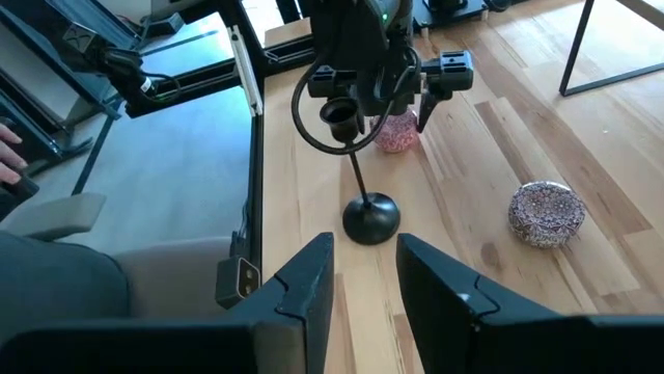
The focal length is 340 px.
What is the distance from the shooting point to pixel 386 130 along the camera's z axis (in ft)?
1.424

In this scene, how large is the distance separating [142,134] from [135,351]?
8.140 ft

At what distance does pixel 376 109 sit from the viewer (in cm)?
33.0

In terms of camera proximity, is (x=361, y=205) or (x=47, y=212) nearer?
(x=361, y=205)

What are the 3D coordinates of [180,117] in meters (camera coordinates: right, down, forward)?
(-1.023, -0.443, 2.160)

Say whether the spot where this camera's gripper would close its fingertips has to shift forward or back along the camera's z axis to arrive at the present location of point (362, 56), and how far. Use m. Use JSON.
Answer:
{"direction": "forward", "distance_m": 0.175}

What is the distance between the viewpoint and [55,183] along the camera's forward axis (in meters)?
2.107

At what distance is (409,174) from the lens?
430 millimetres

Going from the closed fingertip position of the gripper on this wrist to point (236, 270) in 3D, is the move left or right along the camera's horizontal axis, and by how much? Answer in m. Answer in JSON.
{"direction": "left", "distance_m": 0.114}

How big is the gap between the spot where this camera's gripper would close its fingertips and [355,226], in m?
0.279

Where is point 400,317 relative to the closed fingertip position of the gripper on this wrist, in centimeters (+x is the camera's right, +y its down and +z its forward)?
(5.1, 11.0, 22.1)

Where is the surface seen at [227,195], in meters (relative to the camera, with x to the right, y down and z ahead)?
(-0.541, 0.046, 1.643)

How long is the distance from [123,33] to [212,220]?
2297mm

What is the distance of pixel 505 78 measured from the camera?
1.606 ft

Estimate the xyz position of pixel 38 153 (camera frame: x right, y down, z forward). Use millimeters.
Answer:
(-2006, -222, 2221)

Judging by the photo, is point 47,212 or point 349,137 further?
point 47,212

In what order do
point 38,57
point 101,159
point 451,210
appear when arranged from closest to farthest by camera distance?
point 451,210
point 101,159
point 38,57

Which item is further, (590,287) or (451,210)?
(451,210)

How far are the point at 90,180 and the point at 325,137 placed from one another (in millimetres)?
2109

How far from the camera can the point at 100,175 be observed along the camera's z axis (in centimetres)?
201.3

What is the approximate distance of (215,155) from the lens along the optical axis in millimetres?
1849

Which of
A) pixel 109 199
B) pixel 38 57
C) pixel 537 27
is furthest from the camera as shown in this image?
pixel 38 57

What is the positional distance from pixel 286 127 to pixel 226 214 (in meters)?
1.143

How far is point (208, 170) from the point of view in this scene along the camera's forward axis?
70.38 inches

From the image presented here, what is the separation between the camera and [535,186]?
0.334 metres

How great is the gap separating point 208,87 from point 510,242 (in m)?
0.590
